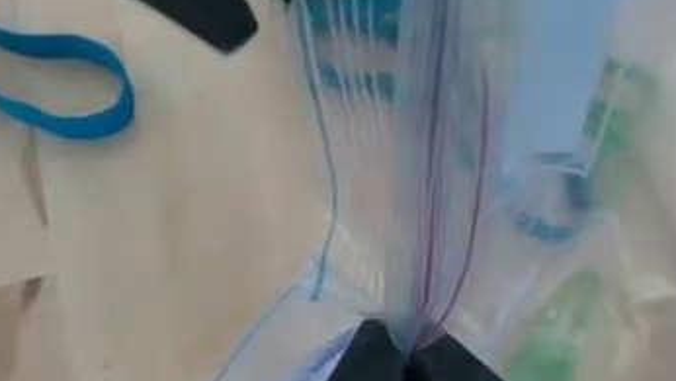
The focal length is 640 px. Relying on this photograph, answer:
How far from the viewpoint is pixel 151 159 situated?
280 millimetres

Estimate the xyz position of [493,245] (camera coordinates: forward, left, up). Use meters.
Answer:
(0.279, -0.069, -0.025)

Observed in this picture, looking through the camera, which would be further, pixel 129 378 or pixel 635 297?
pixel 635 297

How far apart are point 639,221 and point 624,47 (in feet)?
0.321

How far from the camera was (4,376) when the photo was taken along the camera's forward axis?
238 millimetres

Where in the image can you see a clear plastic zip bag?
(510, 131)

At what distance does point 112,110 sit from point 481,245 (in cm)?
17.1

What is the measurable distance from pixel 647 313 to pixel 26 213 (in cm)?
27.1

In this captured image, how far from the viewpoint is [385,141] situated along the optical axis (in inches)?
11.56

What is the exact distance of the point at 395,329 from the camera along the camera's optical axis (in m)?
0.095

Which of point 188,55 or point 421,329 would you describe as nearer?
point 421,329

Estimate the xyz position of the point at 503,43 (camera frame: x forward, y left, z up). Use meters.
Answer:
(0.320, -0.082, 0.072)

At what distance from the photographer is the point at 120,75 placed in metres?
0.288

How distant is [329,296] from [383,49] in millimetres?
126

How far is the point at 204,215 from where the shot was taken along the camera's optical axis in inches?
10.69

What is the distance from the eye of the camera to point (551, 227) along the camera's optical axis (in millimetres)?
285

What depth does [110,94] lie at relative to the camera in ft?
0.953
